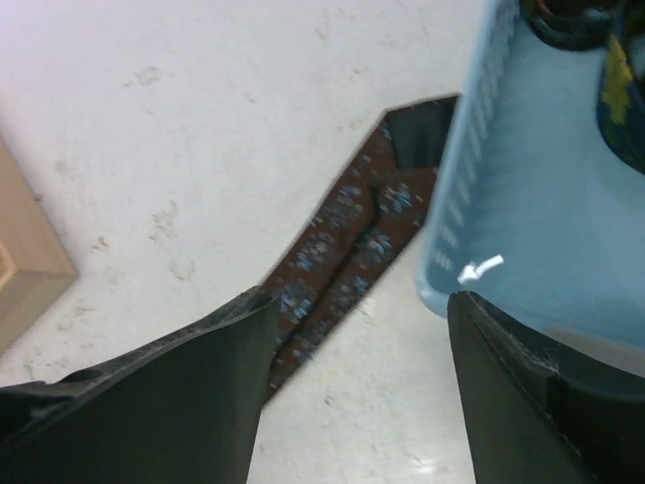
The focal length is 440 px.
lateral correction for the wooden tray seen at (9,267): left: 27.8 cm
